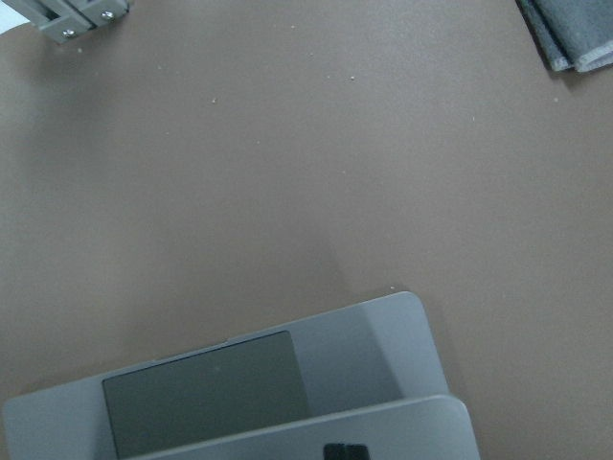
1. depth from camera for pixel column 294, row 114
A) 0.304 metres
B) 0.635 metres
A)
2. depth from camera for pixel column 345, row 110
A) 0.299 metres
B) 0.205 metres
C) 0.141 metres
A)
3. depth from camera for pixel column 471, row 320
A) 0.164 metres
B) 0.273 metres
B)
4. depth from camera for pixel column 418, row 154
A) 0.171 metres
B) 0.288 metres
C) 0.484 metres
B)
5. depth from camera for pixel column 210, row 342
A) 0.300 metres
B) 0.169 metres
A)
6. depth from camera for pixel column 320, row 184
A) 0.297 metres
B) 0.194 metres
A)
